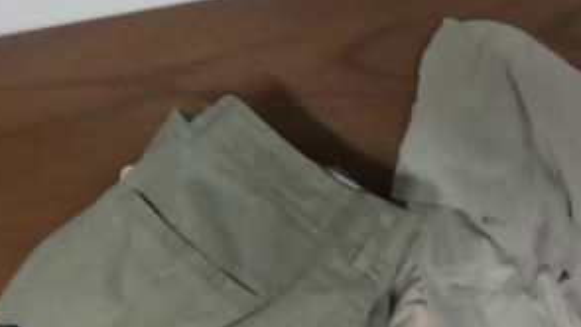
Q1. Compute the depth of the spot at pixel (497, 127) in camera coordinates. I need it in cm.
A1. 54.9

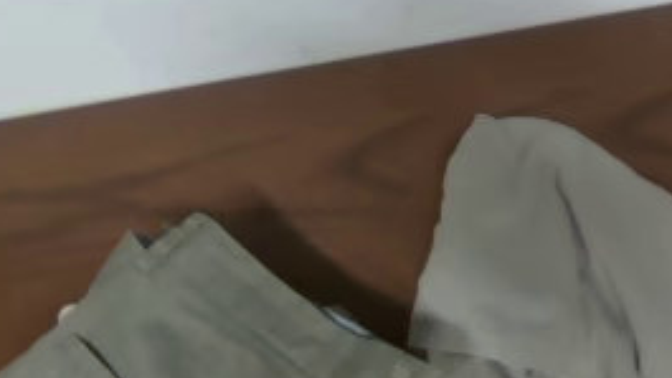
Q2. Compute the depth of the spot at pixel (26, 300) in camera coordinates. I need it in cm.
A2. 64.5

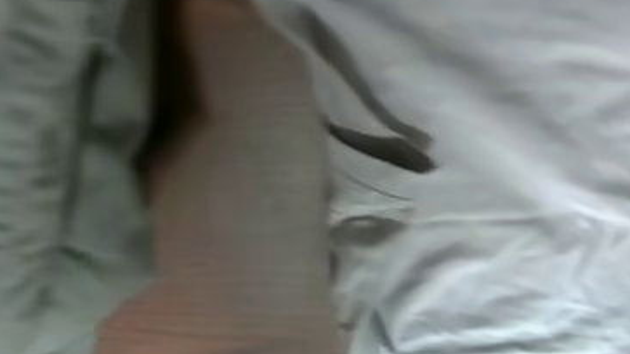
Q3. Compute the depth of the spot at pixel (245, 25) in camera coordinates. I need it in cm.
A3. 24.8

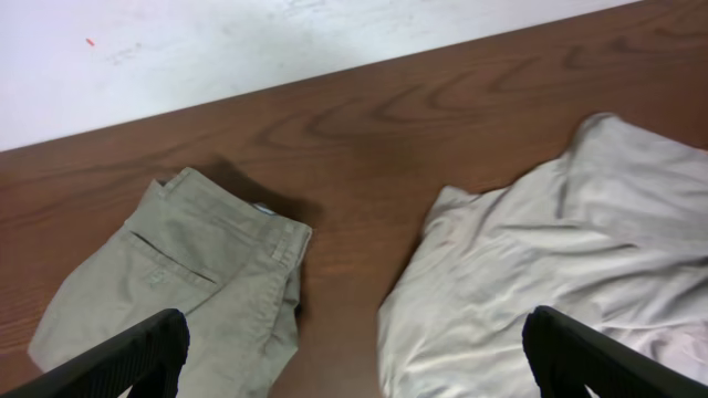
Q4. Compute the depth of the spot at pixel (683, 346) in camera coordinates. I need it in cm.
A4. 44.0

